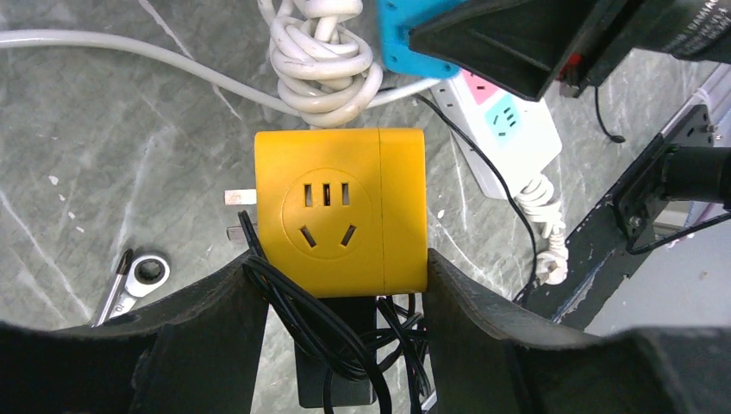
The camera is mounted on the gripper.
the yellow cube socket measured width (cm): 6
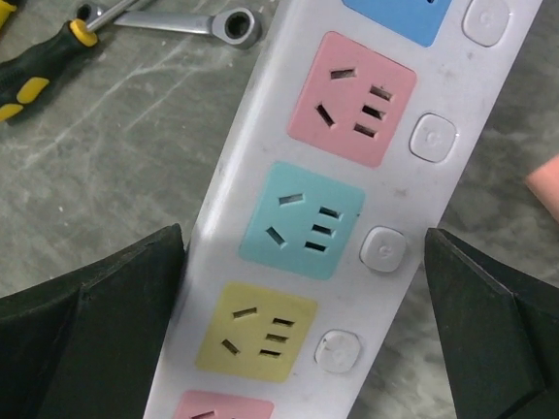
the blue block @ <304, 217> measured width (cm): 3
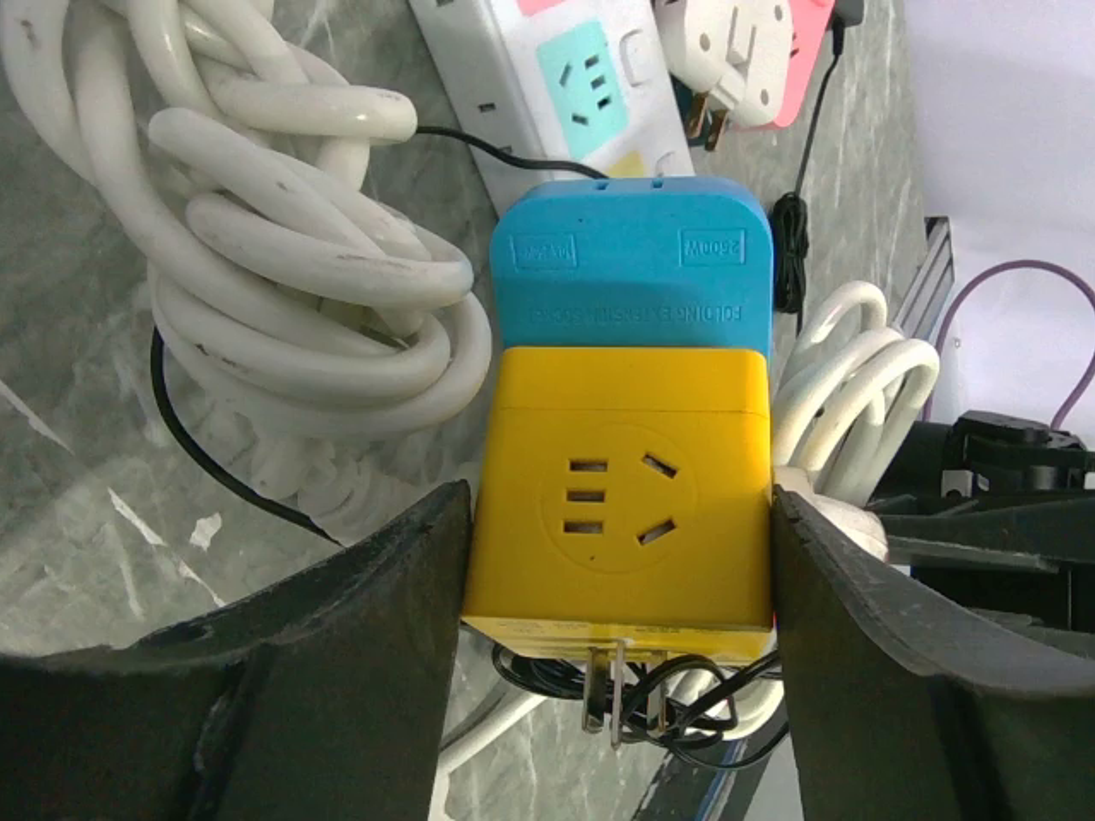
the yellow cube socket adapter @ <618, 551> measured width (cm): 5
